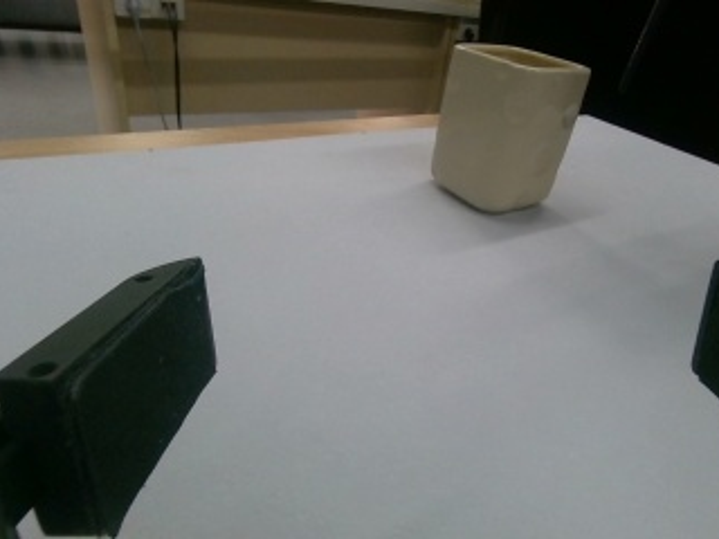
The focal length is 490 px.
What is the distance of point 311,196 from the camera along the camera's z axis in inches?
14.07

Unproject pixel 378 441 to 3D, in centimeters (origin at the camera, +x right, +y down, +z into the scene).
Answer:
(0.8, 6.6, 18.7)

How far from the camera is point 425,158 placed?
0.454m

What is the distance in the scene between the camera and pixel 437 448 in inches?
7.36

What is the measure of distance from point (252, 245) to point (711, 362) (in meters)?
0.248

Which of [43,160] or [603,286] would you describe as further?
[43,160]

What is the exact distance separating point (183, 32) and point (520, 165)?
1395 millimetres

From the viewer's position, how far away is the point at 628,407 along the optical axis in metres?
0.214

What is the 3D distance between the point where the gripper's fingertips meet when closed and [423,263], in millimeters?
188

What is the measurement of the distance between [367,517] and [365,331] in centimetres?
9.4

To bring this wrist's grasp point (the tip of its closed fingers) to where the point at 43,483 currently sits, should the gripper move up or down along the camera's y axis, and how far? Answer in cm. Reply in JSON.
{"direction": "down", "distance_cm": 2.4}

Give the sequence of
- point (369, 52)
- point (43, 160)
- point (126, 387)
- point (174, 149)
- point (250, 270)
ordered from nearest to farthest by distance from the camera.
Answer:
point (126, 387)
point (250, 270)
point (43, 160)
point (174, 149)
point (369, 52)

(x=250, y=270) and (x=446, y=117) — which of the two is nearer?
(x=250, y=270)

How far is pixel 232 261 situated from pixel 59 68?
334.7cm

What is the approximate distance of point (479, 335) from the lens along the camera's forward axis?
0.806 feet

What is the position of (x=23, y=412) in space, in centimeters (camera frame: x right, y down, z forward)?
(-3.8, 1.6, 5.9)

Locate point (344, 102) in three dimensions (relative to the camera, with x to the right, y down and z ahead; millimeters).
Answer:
(-50, -619, 1812)

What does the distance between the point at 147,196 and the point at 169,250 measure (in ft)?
0.231

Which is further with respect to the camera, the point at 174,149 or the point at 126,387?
the point at 174,149

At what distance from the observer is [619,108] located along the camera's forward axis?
1.216 metres

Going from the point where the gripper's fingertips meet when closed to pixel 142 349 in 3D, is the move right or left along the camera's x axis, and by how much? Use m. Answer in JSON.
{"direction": "left", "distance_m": 0.051}

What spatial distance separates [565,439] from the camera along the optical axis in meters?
0.196

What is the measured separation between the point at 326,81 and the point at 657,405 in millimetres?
1700

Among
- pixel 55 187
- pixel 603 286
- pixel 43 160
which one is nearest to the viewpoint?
pixel 603 286

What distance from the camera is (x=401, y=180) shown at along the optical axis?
40.4 centimetres

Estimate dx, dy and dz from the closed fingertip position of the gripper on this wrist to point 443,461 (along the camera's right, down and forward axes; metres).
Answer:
(0.012, 0.071, 0.072)

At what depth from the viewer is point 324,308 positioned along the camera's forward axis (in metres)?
0.251
